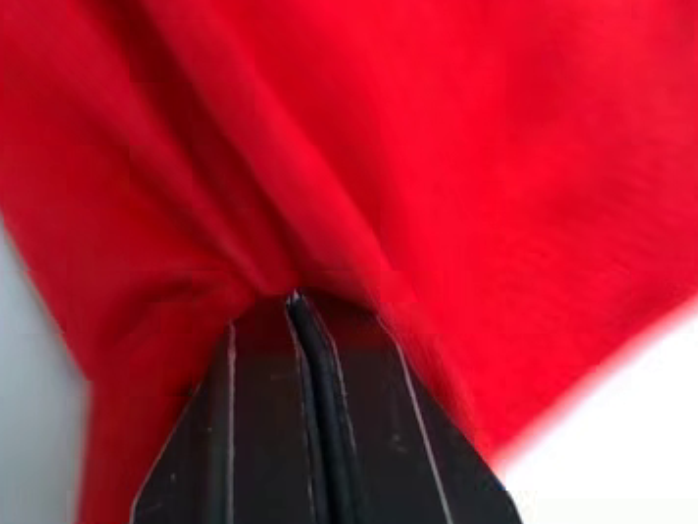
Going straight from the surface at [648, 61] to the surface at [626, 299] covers 0.038 metres.
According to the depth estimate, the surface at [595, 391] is 0.103 metres from the camera.
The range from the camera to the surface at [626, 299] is 0.108 metres.
